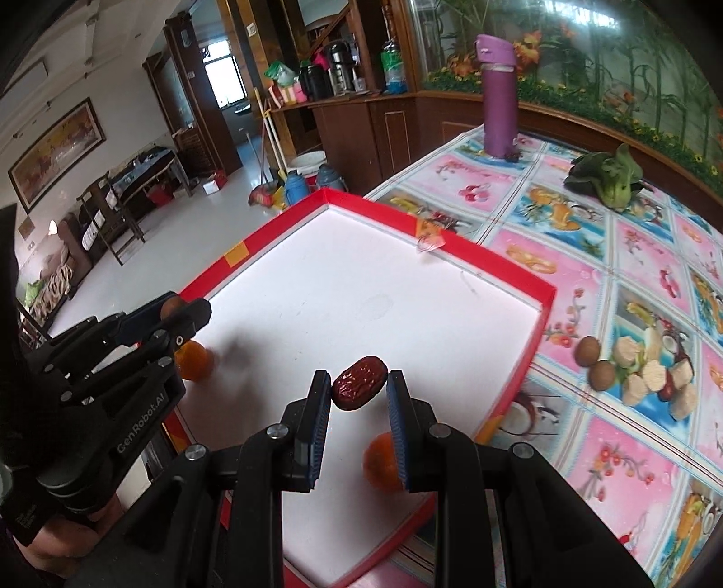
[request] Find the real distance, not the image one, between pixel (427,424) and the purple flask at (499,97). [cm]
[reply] Approximately 47.2 centimeters.
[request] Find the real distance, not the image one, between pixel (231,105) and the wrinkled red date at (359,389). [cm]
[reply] Approximately 512.0 centimeters.
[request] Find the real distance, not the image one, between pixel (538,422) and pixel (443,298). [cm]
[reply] Approximately 11.9 centimeters.
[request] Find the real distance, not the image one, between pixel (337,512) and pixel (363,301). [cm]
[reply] Approximately 15.5 centimeters.
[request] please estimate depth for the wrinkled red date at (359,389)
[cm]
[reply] The camera is 11.4 centimeters from the wrinkled red date at (359,389).
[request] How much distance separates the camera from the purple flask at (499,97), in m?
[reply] It's about 0.303 meters away.
